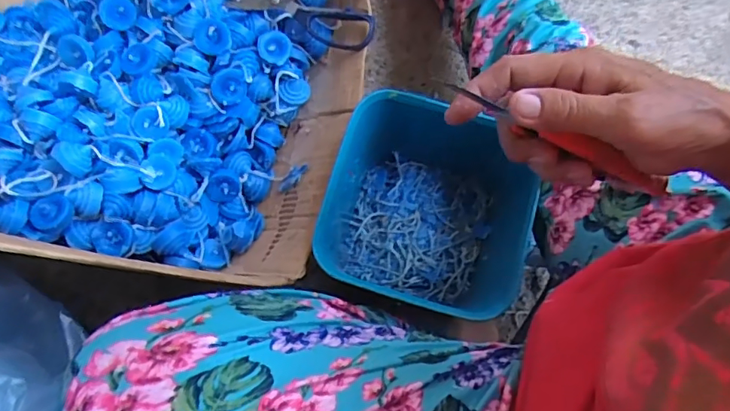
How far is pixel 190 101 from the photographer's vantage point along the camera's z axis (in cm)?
54.4

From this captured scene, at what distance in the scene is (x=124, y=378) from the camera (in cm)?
28.5

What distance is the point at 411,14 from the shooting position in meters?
0.755

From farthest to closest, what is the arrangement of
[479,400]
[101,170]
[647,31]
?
[647,31] → [101,170] → [479,400]

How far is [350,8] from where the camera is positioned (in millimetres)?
533

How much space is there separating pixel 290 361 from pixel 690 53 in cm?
73.4

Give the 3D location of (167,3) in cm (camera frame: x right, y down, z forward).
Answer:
(-20.7, -21.2, 54.0)

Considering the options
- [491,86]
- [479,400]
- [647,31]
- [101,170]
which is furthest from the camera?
[647,31]

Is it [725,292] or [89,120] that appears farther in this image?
[89,120]

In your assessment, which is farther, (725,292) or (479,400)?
(479,400)

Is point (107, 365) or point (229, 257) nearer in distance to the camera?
point (107, 365)

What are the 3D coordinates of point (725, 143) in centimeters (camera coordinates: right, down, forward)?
(18.2, -3.1, 25.9)

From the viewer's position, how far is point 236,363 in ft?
1.005

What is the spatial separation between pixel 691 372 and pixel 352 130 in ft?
1.208

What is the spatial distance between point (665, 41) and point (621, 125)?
61.3 centimetres

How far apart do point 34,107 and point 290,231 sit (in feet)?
0.909

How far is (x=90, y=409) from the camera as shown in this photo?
0.918ft

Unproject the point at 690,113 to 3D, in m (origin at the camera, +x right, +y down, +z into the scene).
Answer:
(0.157, -0.045, 0.249)

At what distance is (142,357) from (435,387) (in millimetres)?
183

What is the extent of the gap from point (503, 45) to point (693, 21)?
435mm

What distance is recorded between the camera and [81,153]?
0.489m

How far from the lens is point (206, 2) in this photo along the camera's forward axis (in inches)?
22.28

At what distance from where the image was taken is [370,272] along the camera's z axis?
0.623 metres
